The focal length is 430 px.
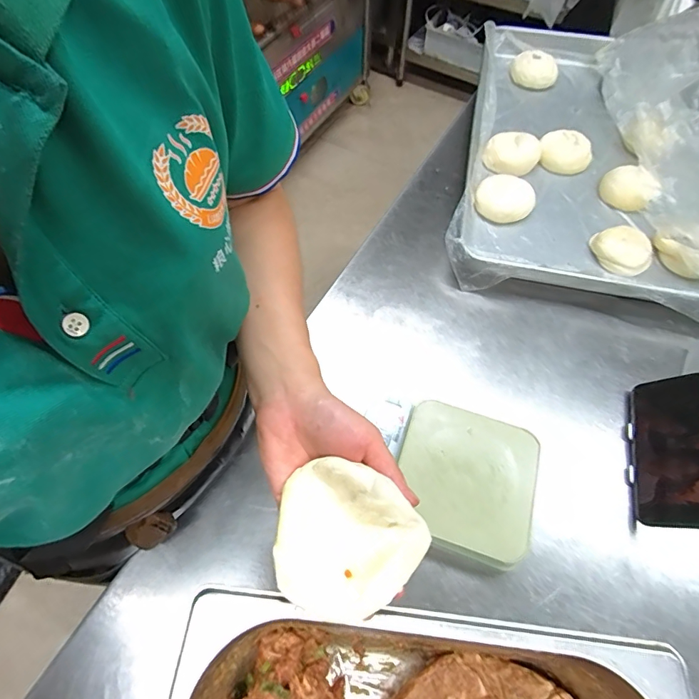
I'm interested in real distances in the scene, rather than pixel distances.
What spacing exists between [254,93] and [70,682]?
505 mm

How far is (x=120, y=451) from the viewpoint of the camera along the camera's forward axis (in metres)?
0.24

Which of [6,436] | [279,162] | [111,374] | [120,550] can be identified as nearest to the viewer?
[6,436]

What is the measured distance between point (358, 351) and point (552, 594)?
34.1cm

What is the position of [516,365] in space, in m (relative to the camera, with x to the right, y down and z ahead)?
(0.211, 0.020, 0.548)

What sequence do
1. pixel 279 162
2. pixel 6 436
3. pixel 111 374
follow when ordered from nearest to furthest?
pixel 6 436
pixel 111 374
pixel 279 162

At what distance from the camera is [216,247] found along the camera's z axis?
0.23 meters

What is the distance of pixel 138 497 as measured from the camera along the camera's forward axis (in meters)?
0.34

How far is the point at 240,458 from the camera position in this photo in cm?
48.4

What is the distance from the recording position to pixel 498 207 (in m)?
0.65

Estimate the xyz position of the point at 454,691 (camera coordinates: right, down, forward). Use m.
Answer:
(0.085, 0.277, 0.350)

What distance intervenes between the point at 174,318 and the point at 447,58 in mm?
2470

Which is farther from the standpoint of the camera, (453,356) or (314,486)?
(453,356)

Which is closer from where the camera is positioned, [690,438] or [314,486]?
[314,486]

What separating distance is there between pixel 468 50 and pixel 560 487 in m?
2.30

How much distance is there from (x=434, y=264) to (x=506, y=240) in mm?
121

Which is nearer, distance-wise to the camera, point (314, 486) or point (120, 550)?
point (314, 486)

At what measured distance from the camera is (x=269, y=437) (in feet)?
0.99

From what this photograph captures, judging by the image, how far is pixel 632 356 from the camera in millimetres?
562

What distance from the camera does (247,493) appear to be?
466 mm

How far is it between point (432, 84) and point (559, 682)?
2.54 m

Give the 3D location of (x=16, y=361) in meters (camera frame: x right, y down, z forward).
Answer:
(-0.139, 0.005, 0.181)

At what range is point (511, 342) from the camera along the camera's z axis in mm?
566
